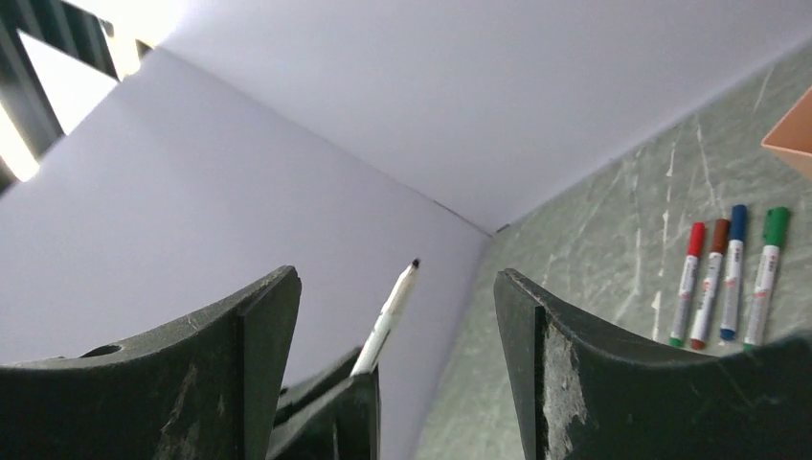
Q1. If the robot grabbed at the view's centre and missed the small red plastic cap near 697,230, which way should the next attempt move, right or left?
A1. right

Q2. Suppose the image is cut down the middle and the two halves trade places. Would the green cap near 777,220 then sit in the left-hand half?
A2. yes

